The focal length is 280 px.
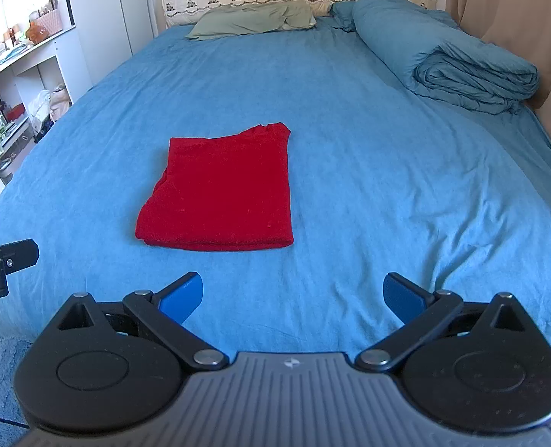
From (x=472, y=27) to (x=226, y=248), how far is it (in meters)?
1.377

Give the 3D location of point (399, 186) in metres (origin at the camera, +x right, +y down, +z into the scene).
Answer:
(0.202, -0.061, 0.428)

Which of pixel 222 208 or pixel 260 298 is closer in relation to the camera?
pixel 260 298

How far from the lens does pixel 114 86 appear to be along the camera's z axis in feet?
2.830

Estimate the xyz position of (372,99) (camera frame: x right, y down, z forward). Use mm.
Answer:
(247, -320, 645)

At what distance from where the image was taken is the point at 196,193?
0.423 meters

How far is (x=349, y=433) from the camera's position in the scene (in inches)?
1.48

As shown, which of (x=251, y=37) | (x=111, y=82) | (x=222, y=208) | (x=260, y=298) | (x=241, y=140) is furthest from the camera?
(x=251, y=37)

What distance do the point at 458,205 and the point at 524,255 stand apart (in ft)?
0.473

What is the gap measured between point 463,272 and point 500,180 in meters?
0.279

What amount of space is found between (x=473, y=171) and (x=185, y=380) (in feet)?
1.904

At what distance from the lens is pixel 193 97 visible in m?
0.712

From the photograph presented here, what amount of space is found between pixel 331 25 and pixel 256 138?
123.1 cm

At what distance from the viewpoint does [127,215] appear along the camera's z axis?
0.410m

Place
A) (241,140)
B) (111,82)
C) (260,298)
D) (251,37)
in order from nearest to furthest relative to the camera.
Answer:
(260,298), (241,140), (111,82), (251,37)

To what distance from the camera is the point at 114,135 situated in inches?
23.72

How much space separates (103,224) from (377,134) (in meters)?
0.540

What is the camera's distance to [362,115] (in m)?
0.589

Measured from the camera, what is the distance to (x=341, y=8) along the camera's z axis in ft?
4.083

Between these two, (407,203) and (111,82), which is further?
(111,82)

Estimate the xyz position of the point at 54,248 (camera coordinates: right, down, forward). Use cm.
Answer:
(-37.3, 4.5, 36.7)

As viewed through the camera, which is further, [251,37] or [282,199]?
[251,37]

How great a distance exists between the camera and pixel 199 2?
51.83 inches
